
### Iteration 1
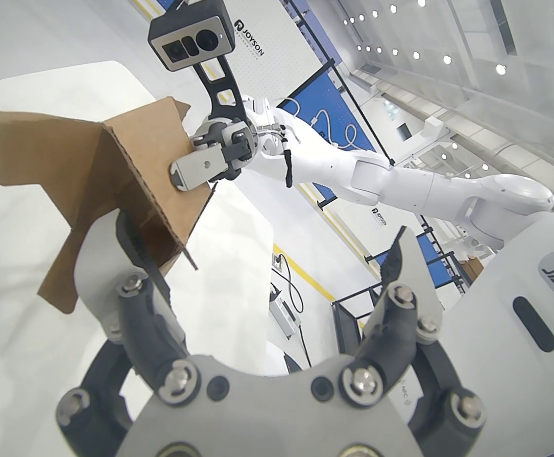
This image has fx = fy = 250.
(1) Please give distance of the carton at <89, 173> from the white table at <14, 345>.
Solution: approximately 0.21 m
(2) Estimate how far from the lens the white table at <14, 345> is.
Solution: approximately 0.20 m

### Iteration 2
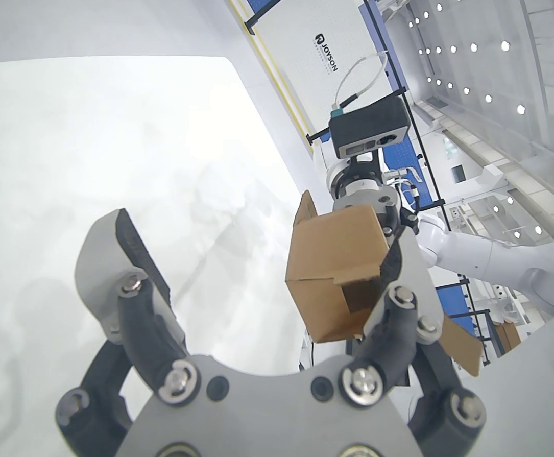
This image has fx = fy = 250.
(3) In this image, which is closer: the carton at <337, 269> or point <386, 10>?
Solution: the carton at <337, 269>
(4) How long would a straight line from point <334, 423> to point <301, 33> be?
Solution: approximately 3.18 m
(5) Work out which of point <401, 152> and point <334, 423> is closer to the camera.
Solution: point <334, 423>
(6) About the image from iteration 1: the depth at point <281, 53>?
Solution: approximately 2.43 m
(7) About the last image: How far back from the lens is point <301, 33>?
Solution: approximately 2.43 m
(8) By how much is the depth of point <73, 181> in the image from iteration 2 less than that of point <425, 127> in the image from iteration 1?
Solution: 4.92 m
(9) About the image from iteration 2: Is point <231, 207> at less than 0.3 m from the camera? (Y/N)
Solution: N
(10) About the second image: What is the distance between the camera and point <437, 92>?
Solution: approximately 5.62 m
